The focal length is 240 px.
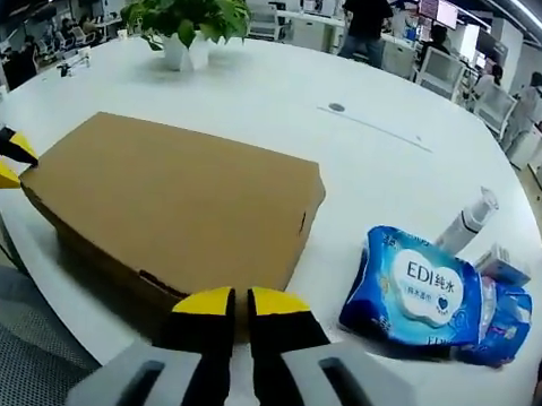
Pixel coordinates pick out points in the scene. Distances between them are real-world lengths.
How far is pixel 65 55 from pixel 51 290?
6.439m

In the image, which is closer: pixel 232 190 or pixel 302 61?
pixel 232 190

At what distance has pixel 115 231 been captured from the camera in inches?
5.60

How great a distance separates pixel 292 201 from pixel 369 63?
294.0 cm

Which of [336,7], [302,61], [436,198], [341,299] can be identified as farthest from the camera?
[336,7]

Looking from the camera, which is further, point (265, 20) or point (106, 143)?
point (265, 20)

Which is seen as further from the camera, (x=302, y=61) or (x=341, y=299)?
(x=302, y=61)

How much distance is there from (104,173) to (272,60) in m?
0.732

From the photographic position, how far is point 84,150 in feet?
0.636

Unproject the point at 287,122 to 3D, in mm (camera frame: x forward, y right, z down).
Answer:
(434, 35, -151)

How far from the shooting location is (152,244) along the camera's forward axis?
0.461 feet

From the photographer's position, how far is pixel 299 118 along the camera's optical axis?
44.9 cm

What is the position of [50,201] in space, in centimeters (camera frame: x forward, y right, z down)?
(14.7, -19.7, 0.4)

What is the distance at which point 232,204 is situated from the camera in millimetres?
170

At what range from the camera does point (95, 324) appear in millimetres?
167

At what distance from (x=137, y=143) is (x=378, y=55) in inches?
115.91

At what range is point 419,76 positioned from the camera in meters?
1.824

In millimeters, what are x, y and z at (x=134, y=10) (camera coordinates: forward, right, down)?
(396, -345, -510)

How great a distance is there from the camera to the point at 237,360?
177 millimetres

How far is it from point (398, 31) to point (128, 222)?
529.6 cm

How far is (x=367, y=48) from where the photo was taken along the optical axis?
2.175 meters

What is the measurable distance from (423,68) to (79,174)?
2683mm

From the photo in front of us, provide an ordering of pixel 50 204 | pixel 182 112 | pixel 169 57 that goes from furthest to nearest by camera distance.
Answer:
pixel 169 57 → pixel 182 112 → pixel 50 204
